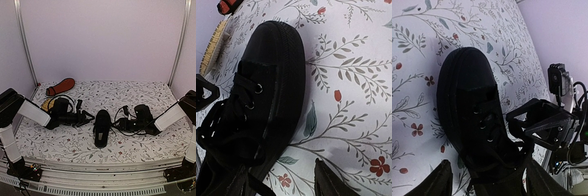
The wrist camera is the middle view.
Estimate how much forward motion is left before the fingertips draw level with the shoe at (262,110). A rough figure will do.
4 centimetres more.

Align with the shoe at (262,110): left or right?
Pretty sure it's left.

